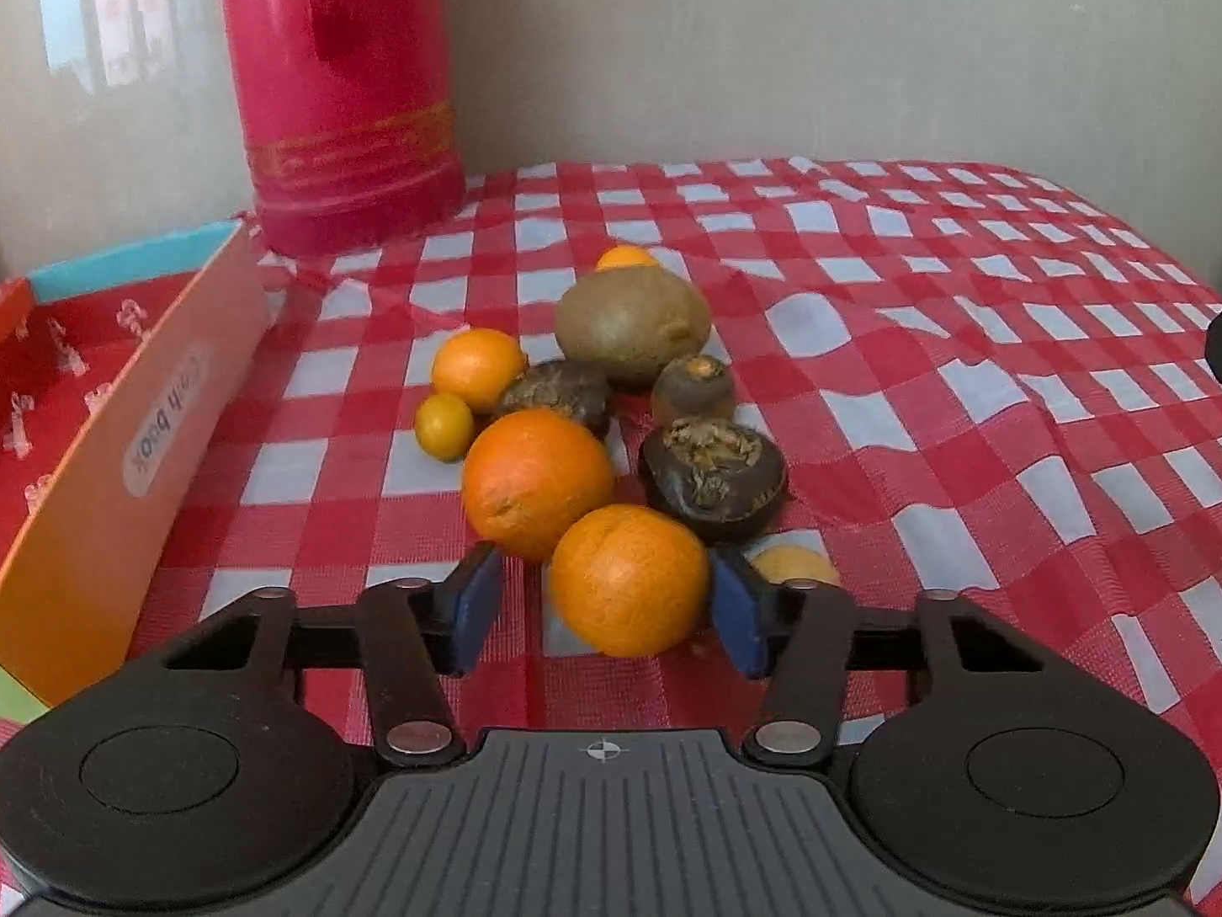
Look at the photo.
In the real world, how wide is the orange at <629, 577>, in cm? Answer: around 3.9 centimeters
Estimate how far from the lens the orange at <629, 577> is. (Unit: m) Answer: around 0.141 meters
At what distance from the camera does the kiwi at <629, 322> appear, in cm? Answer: around 22.6 centimeters
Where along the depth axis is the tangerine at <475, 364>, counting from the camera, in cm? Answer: around 22.4 centimeters
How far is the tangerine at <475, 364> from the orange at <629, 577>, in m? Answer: around 0.112 meters
